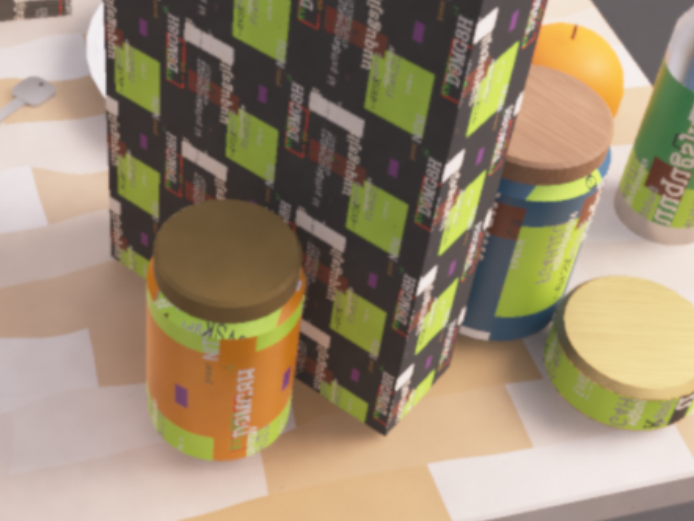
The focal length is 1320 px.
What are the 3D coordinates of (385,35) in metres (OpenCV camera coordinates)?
(0.015, -0.088, 0.522)

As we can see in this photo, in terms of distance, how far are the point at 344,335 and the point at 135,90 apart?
0.16m

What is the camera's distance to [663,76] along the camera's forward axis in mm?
742

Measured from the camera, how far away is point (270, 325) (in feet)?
1.93

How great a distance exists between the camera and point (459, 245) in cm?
61.6

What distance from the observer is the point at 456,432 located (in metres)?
0.69

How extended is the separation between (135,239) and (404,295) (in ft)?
0.60

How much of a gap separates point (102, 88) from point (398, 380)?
291mm

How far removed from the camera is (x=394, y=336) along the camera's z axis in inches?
24.69

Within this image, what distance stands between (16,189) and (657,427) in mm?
386

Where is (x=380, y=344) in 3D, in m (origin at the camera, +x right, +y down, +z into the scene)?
(0.016, 0.040, 0.637)

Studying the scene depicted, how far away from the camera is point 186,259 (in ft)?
1.92

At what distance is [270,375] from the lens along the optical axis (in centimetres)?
61.6

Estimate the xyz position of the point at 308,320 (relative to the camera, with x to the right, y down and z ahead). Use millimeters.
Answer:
(-19, 30, 663)

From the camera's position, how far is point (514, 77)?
0.56 meters

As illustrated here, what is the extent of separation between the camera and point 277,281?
583 mm
